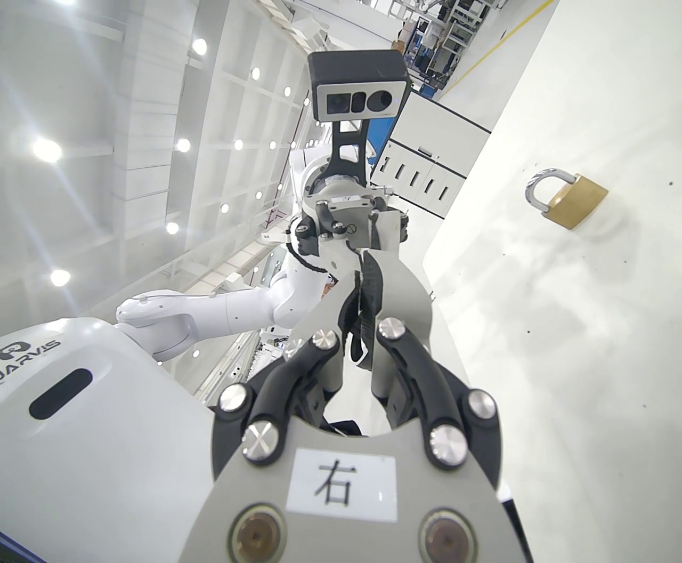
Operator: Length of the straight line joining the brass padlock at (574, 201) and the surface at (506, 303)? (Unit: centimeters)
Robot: around 13.6 cm
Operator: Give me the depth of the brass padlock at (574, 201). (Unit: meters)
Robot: around 0.237 m
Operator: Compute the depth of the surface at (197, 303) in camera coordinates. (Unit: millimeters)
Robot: around 537 mm
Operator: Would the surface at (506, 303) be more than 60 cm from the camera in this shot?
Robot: no
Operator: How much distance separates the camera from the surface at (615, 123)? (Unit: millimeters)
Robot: around 236 mm
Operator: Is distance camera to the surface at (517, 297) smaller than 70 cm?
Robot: yes
